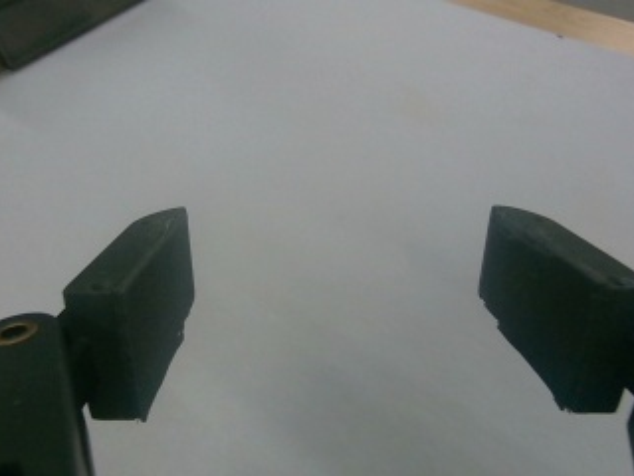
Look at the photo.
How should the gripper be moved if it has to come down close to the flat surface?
Lower it slowly and gently so the fingers don't knock or scrape the surface.
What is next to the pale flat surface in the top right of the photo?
A light tan, wood-like strip runs along its edge there.
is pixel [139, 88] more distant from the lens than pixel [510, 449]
yes
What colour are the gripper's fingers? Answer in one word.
Black
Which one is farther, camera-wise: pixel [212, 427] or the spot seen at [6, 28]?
spot seen at [6, 28]
